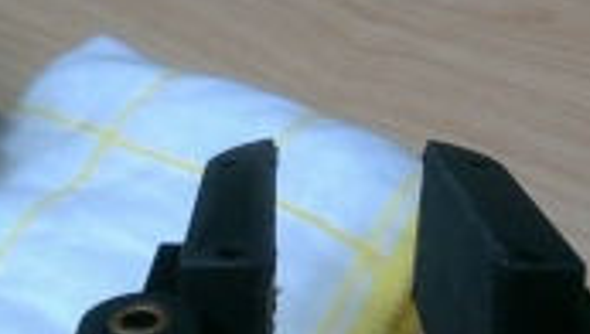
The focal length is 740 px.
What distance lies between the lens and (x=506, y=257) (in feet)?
0.240

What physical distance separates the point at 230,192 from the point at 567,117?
16.4cm

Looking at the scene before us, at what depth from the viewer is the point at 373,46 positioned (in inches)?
10.21

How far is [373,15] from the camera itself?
0.893 feet

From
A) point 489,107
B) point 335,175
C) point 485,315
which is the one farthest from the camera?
point 489,107

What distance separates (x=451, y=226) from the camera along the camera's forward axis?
0.088 meters

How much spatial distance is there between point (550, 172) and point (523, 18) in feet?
0.239

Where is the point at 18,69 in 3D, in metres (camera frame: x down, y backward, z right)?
(-0.037, -0.280, -0.105)

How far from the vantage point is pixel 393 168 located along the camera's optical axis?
0.175 m

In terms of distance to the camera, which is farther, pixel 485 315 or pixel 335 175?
pixel 335 175

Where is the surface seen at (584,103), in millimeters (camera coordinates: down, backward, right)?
(-19, -226, 87)

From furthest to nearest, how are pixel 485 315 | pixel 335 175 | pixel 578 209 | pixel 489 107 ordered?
pixel 489 107, pixel 578 209, pixel 335 175, pixel 485 315

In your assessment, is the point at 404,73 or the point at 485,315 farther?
the point at 404,73

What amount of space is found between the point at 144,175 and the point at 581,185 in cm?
11.8

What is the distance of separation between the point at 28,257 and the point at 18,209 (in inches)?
0.64

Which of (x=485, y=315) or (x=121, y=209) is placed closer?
(x=485, y=315)

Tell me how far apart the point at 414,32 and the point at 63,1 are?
0.492ft

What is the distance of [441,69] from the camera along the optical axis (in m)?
0.245

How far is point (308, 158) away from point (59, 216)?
65 millimetres

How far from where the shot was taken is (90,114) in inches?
8.19

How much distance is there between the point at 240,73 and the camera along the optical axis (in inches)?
10.22

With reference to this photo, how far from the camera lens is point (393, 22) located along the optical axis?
0.880 feet

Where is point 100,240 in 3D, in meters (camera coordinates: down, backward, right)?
(0.018, -0.181, -0.048)
